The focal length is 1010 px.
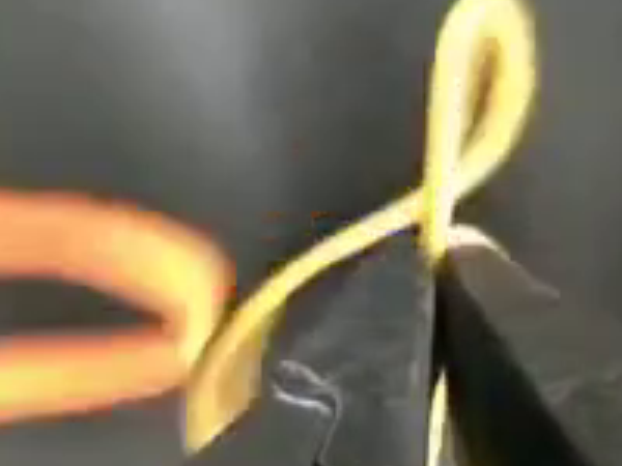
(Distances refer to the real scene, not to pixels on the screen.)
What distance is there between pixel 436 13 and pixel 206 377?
56mm

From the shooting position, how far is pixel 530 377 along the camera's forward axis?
0.076 metres

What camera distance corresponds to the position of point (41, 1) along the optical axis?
0.431 ft

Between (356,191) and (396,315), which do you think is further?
(356,191)

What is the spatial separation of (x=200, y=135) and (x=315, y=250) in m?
0.021

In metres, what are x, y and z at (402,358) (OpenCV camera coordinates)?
(0.007, 0.009, 0.078)

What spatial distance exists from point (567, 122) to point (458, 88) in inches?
0.60

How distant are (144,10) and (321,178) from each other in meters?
0.032

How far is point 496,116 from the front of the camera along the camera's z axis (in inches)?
5.09

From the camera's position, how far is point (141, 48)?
13.1 centimetres

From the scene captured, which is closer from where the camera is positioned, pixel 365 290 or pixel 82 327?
pixel 365 290

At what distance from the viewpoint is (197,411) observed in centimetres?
13.5

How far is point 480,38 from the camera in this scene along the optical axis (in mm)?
129

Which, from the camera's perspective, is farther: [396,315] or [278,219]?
[278,219]

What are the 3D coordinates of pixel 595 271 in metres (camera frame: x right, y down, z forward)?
(0.037, 0.005, 0.132)

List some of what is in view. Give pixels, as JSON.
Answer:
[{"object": "yellow rubber band", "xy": [452, 125]}]

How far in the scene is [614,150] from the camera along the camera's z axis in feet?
0.426

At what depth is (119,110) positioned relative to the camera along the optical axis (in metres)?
0.132
